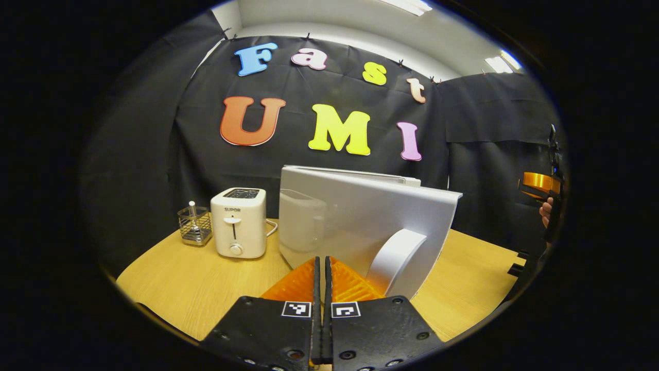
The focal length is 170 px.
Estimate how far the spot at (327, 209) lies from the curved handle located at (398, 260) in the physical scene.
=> 0.112 metres
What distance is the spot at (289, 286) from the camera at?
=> 0.091 metres
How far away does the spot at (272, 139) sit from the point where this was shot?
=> 0.684 metres
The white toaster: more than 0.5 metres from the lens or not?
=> no
